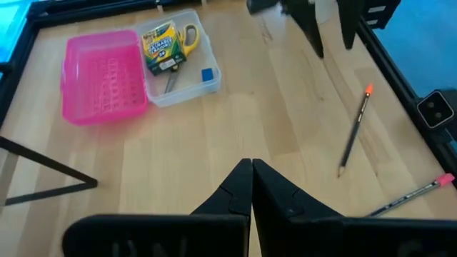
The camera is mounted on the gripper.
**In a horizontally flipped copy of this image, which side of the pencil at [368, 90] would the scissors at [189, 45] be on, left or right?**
right

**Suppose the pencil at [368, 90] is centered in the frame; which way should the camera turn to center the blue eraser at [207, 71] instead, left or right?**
left

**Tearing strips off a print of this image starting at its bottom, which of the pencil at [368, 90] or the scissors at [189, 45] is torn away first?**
the pencil

